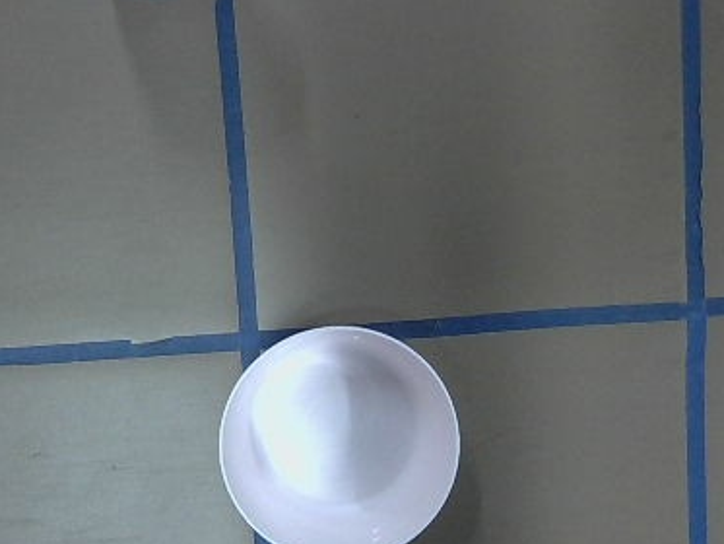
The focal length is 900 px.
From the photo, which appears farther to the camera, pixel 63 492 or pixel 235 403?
pixel 63 492

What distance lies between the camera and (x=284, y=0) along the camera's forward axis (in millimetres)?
476

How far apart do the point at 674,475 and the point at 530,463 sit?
7.9cm

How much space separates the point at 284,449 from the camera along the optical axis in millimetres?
480

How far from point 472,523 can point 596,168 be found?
0.20m

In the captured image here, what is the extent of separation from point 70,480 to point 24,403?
0.05m

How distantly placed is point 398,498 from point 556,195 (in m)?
0.18

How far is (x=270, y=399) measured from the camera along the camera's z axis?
1.564ft

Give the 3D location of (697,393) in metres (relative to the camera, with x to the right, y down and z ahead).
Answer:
(0.182, 0.066, 0.496)

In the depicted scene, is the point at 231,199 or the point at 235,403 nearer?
the point at 235,403

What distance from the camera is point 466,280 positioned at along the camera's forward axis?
486mm

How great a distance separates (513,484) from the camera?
0.49 meters

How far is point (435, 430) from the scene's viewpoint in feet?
1.50

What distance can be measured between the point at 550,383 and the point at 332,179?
0.527 ft

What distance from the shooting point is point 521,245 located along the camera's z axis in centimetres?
48.8

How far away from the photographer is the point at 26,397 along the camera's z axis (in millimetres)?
474

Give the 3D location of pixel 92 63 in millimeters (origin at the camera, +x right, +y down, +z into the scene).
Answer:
(-141, -109, 472)

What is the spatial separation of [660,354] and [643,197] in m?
0.09

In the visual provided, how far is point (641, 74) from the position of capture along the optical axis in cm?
48.8

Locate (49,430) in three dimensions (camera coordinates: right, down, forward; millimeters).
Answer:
(-170, 86, 476)
